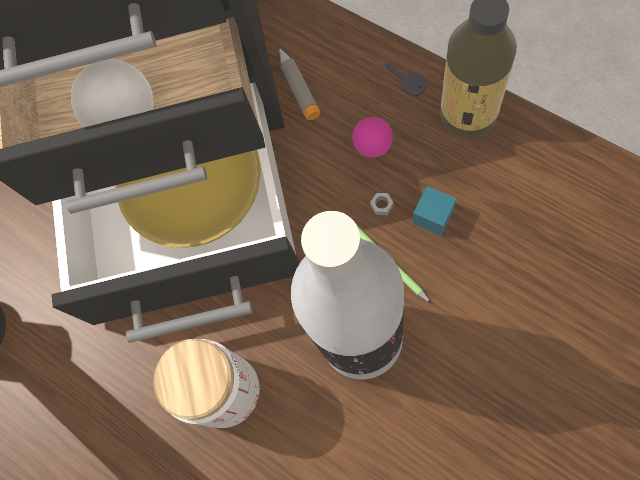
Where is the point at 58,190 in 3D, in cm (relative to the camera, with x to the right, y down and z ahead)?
(-22.1, -4.2, 57.2)

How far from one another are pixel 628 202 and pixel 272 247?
13.46 inches

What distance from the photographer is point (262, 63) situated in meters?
0.589

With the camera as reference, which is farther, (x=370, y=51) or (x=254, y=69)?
(x=370, y=51)

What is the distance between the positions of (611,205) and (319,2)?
375 mm

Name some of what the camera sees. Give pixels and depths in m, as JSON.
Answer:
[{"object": "key", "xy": [410, 81], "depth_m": 0.701}, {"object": "ball", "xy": [109, 92], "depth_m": 0.539}]

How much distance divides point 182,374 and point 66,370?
0.185 meters

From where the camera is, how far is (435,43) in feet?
4.718

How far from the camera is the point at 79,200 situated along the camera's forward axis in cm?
53.3

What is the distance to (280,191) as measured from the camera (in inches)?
25.59

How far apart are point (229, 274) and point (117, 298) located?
0.099 m

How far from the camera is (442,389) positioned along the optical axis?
606 millimetres

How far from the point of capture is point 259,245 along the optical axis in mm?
568

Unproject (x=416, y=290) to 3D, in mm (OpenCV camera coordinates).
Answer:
(90, 47, 630)

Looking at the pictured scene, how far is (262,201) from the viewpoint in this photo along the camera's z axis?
66.8cm

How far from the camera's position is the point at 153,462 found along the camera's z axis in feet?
2.018

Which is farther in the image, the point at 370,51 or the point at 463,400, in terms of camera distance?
the point at 370,51

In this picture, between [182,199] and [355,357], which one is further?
[182,199]
